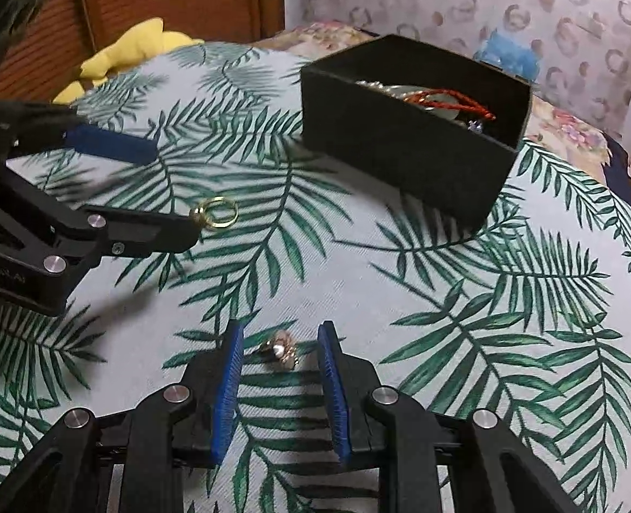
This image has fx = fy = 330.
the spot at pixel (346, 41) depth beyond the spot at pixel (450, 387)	101.5 centimetres.
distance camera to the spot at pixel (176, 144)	21.7 centimetres.
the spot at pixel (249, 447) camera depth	10.7 centimetres.
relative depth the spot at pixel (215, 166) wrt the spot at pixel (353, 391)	11.7 centimetres.
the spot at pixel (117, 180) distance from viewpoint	19.3 centimetres.
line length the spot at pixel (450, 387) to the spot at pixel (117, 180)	22.9 centimetres.
